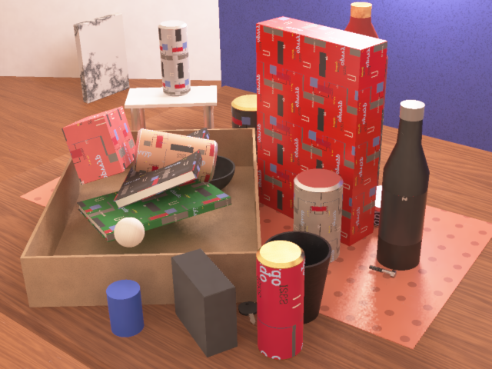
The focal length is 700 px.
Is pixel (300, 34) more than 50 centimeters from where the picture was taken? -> Yes
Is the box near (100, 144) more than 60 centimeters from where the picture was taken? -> Yes
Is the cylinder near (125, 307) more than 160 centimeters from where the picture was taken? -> No
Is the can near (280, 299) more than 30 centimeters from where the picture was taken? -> Yes
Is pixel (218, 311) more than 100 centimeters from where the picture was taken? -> No
